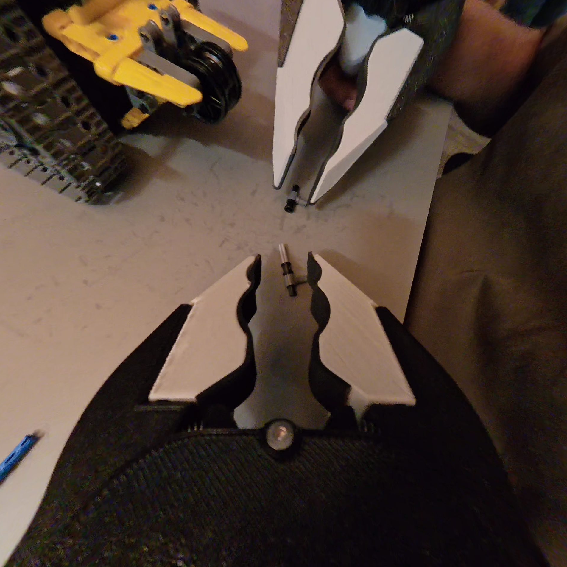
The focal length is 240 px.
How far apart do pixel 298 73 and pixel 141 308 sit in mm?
167

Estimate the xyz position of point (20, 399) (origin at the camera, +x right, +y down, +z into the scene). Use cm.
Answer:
(-13.4, 5.9, 12.3)

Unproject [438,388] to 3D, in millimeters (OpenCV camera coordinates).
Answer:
(42, 29, 66)

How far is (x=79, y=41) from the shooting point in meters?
0.111

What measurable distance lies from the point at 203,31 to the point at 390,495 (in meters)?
0.203

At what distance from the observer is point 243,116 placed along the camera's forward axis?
213mm

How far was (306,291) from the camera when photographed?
0.561 feet

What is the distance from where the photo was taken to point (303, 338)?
0.524 feet

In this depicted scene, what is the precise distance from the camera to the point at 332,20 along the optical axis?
13.0 centimetres

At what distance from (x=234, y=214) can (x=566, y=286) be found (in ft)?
0.680

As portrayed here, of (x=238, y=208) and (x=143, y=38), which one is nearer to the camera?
(x=143, y=38)

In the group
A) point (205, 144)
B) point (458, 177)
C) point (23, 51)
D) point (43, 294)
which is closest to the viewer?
point (23, 51)

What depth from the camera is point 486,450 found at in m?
0.053

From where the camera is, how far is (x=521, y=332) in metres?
0.144

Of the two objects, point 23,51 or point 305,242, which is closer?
point 23,51

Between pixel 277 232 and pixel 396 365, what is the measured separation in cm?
13.3

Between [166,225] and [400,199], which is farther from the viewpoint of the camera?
[400,199]

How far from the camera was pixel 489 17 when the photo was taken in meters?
0.212

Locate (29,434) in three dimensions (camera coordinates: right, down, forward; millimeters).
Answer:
(-124, 73, 118)

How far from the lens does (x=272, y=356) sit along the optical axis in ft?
0.500

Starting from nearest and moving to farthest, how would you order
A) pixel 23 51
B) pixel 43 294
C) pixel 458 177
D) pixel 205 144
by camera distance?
1. pixel 23 51
2. pixel 43 294
3. pixel 205 144
4. pixel 458 177

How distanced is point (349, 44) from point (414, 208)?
13.0 cm

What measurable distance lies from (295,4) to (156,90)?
0.298 ft
